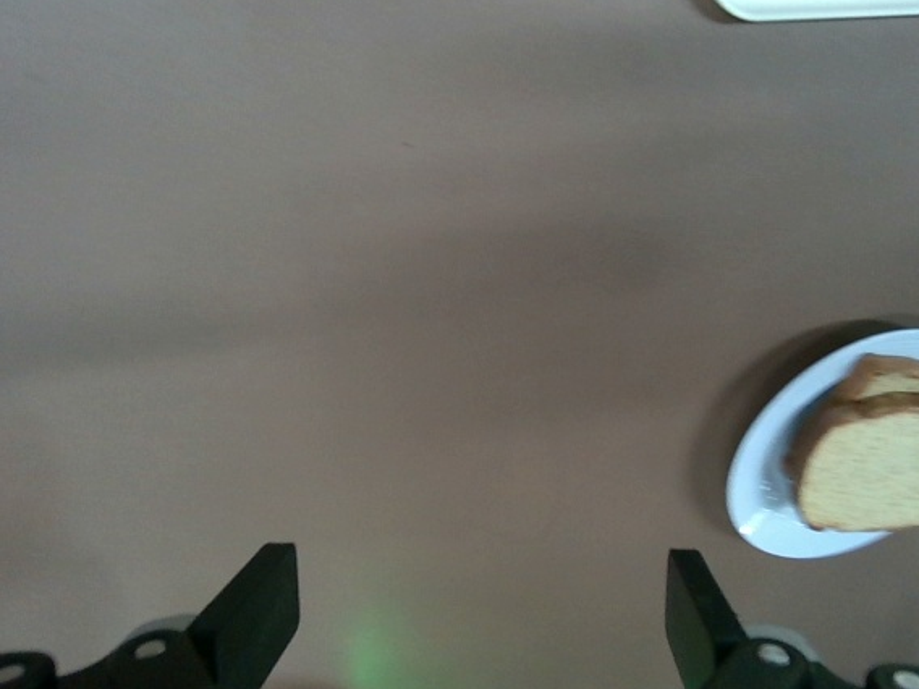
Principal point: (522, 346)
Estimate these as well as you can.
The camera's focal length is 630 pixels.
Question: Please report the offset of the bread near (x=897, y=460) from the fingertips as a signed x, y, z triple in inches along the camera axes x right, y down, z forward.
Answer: (10.9, 0.7, 11.0)

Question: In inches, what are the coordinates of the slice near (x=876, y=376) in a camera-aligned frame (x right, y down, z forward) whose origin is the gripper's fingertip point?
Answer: (9.9, -1.7, 10.2)

